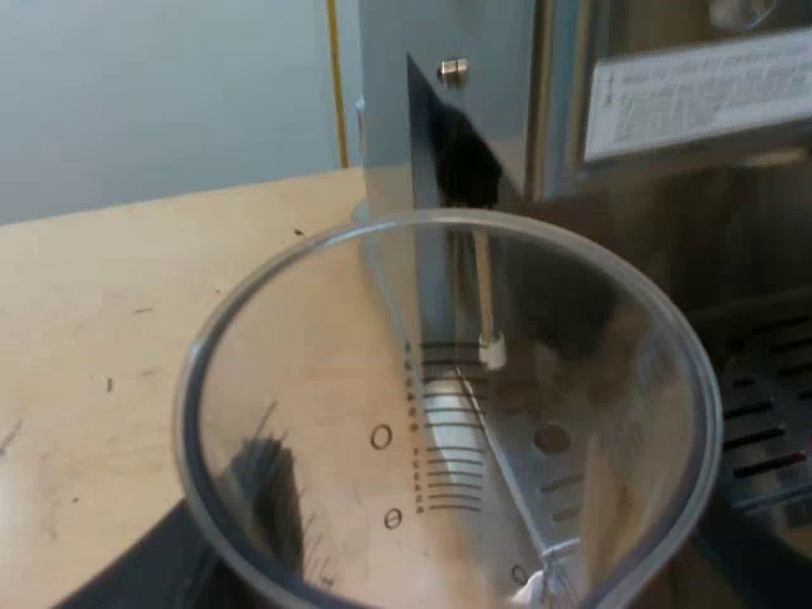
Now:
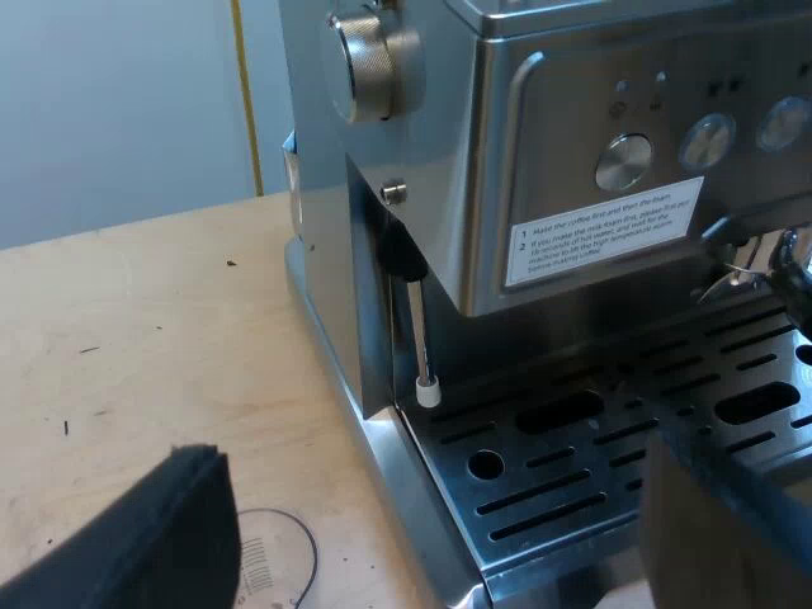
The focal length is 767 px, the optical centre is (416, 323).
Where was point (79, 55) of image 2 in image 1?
[173, 44]
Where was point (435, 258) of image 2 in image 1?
[498, 133]
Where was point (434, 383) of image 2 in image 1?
[498, 341]
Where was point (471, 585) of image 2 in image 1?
[530, 572]
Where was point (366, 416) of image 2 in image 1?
[424, 380]
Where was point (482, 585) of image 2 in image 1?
[542, 572]
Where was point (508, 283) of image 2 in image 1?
[587, 156]
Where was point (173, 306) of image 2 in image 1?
[234, 271]
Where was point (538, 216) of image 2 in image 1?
[630, 55]
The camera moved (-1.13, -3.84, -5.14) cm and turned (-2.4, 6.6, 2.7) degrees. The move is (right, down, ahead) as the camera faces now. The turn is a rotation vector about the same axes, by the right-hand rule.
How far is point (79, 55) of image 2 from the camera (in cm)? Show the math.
Match in image 1: (173, 44)
Lens distortion: small
With the camera's turn undone = (173, 44) rotated by (2.4, -6.6, -2.7) degrees = (52, 8)
Shift in y = 8 - 55 = -47 px
Pixels from centre = 8 - 323 = -315 px
Depth = (focal length * move down - pixels from centre * move ahead) / shift = (767 * (-3.84) - (-315) * (-5.14)) / (-47) = (-2945.28 - 1619.1) / (-47) = -4564.38 / (-47) = 97.1 cm
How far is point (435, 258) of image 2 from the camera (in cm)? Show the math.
Match in image 1: (498, 133)
Lens distortion: small
With the camera's turn undone = (498, 133) rotated by (2.4, -6.6, -2.7) degrees = (400, 98)
Shift in y = 98 - 258 = -160 px
Pixels from centre = 98 - 323 = -225 px
Depth = (focal length * move down - pixels from centre * move ahead) / shift = (767 * (-3.84) - (-225) * (-5.14)) / (-160) = (-2945.28 - 1156.5) / (-160) = -4101.78 / (-160) = 25.6 cm
